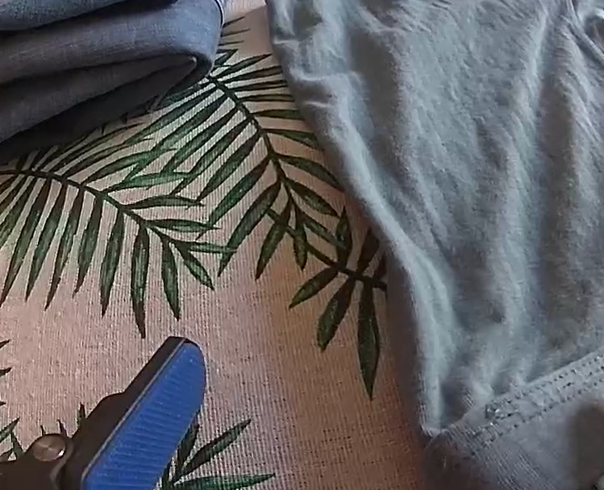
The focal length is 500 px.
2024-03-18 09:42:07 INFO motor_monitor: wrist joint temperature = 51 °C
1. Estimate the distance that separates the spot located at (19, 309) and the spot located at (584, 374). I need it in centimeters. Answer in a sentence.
The straight-line distance between the spot located at (19, 309) and the spot located at (584, 374) is 17.0 cm.
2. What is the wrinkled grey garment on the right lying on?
It is lying on a pale fabric with a leaf print.
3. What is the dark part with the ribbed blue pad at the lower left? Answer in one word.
Gripper
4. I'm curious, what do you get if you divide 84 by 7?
Dividing 84 by 7 gives 12.
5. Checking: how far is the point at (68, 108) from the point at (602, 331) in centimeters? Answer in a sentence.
The actual distance between the point at (68, 108) and the point at (602, 331) is close to 20.0 cm.
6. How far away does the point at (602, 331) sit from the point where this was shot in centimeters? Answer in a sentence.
The z-distance from the camera to the point at (602, 331) is 11.2 cm.
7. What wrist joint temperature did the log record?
The log recorded a wrist joint temperature of 51 °C.
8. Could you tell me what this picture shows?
A gripper finger with a blue pad reaches over a pale fabric printed with green palm leaves, where a wrinkled grey garment and a folded dark bluish cloth are lying.
